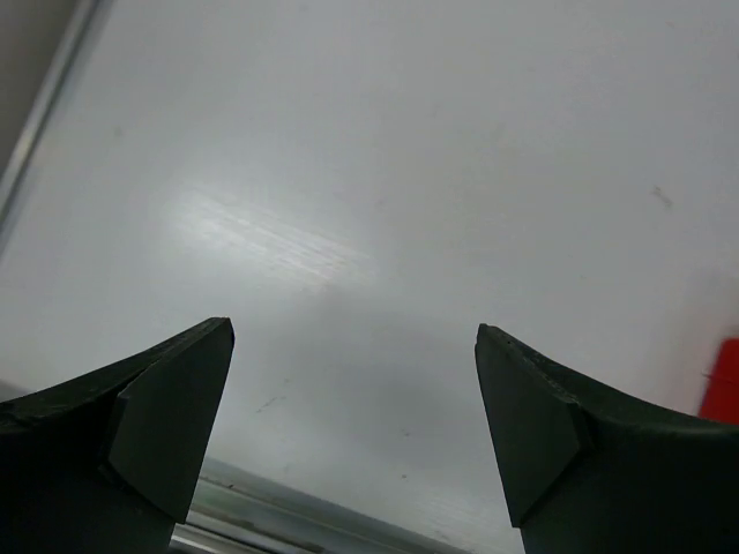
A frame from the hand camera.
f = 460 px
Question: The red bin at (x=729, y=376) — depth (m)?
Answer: 0.419

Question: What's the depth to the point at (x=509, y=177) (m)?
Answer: 0.430

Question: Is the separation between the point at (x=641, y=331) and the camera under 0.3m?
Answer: no

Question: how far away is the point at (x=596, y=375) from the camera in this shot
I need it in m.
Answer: 0.432

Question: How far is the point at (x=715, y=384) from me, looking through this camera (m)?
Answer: 0.429

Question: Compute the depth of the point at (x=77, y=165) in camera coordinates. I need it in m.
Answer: 0.399

